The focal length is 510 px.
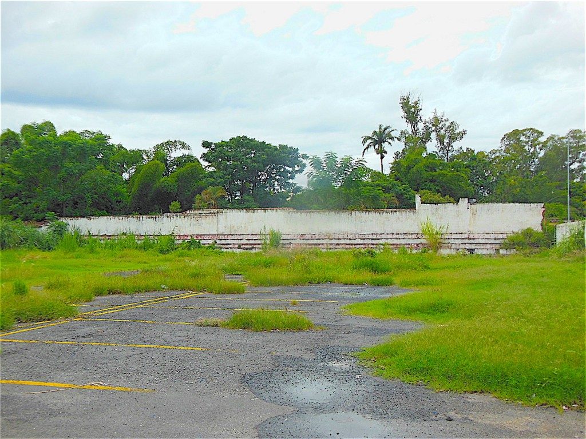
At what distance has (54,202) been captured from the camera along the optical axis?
35.5 meters

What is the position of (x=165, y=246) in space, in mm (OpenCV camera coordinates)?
(-7258, 1542, 28688)

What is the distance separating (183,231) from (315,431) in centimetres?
2658

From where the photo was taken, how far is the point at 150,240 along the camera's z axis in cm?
2989

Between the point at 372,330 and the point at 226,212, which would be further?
the point at 226,212

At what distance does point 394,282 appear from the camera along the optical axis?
16.3m

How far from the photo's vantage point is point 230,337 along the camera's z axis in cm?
840

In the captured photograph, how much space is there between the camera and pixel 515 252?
81.5 ft

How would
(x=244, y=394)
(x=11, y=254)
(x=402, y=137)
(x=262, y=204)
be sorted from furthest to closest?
(x=402, y=137)
(x=262, y=204)
(x=11, y=254)
(x=244, y=394)

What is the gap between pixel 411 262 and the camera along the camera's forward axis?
65.2 feet

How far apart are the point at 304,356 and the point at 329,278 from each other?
10176 mm

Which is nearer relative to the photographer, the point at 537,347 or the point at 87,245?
the point at 537,347

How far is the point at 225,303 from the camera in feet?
40.7

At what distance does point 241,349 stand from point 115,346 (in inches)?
78.4

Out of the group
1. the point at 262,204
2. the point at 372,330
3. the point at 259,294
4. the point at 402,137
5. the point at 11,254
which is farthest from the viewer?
the point at 402,137

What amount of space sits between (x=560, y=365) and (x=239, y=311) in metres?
6.50

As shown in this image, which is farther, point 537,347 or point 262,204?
point 262,204

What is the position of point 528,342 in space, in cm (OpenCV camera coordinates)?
(301, 158, 646)

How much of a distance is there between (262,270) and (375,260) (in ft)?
14.8

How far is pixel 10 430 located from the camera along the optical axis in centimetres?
468

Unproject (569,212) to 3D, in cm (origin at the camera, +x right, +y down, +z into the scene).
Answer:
(1503, -36, 2752)

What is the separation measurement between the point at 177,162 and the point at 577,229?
1356 inches

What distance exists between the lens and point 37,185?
3631 centimetres
